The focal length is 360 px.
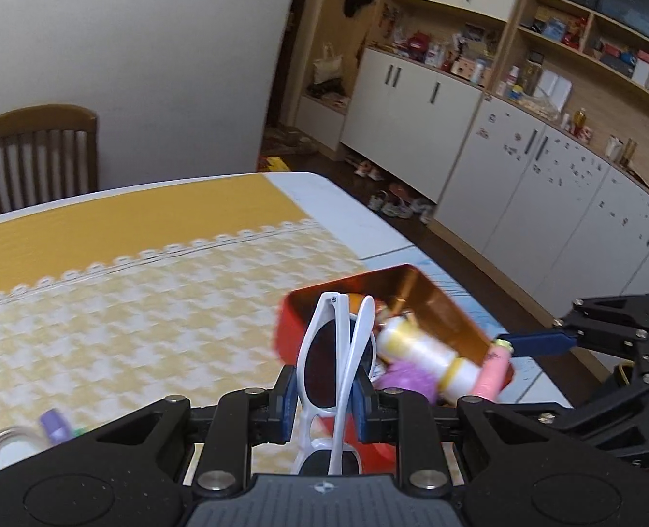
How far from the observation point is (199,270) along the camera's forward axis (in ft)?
1.377

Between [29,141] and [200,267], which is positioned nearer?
[200,267]

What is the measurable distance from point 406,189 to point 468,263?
719 mm

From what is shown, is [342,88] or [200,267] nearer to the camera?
[200,267]

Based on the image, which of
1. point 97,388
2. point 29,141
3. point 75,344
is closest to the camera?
point 97,388

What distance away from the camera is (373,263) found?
0.521 metres

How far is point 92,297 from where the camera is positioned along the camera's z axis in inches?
13.45

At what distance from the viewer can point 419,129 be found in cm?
217.3

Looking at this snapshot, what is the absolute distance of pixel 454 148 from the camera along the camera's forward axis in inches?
79.32

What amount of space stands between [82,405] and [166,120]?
1115 mm

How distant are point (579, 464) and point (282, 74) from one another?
3355mm

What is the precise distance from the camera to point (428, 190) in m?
2.245

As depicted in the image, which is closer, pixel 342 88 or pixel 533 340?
pixel 533 340

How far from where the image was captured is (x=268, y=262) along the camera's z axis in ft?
1.521

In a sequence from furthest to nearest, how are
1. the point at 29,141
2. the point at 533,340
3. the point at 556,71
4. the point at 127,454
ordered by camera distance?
the point at 556,71
the point at 29,141
the point at 533,340
the point at 127,454

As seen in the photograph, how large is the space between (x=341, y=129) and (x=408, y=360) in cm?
265.0

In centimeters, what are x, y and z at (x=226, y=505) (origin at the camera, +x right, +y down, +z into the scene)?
(-1.7, 4.2, 5.1)

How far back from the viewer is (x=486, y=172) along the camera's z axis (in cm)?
189.2

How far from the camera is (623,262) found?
1.353 meters

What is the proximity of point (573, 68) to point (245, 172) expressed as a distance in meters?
1.948

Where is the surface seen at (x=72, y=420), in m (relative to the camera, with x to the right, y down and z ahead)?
(-0.217, 0.130, 0.233)

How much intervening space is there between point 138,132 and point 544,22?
86.57 inches

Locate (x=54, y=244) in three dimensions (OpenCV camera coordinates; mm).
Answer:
(-361, -32, 385)
